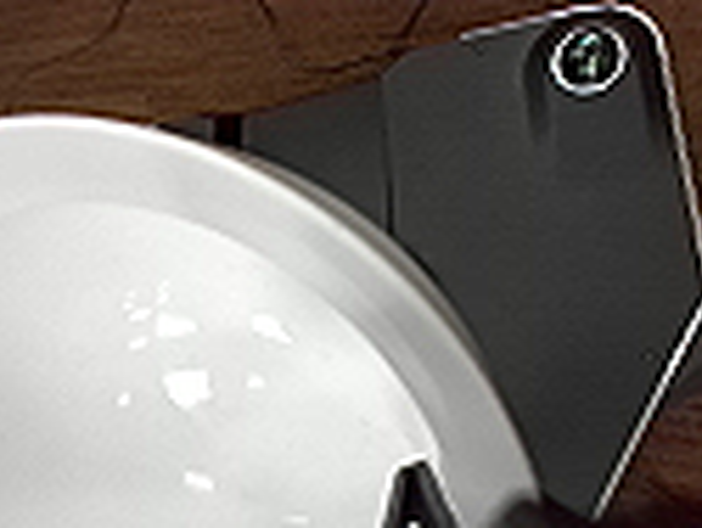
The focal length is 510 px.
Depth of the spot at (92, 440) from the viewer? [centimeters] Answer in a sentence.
The distance between the lens and the spot at (92, 440) is 15.8 cm.
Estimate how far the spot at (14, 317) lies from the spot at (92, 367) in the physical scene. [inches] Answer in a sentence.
distance from the spot at (92, 367) to the spot at (14, 317) is roughly 1.1 in
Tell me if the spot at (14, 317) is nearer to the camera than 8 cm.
No.
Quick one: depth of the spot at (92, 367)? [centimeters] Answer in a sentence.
Looking through the camera, the spot at (92, 367) is about 15.7 cm away.
